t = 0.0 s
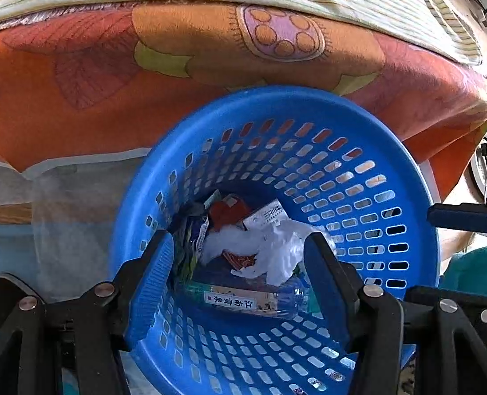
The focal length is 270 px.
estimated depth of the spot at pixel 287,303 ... 290 millimeters
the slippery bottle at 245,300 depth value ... 298 millimeters
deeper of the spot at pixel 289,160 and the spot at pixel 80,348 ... the spot at pixel 289,160
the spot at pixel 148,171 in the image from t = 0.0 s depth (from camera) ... 142 millimeters
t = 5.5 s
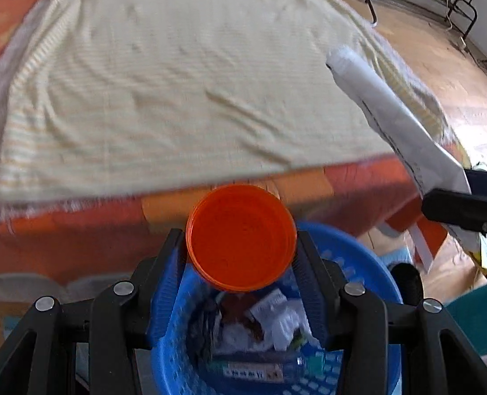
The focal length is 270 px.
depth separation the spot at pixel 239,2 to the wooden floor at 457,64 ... 907 millimeters
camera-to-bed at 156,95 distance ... 232 millimeters
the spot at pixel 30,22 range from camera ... 264 millimeters
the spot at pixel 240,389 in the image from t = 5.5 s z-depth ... 336 millimeters
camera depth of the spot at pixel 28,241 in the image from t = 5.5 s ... 175 millimeters
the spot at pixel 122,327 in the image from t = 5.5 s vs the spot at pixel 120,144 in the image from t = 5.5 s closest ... the spot at pixel 122,327 in the image from t = 5.5 s
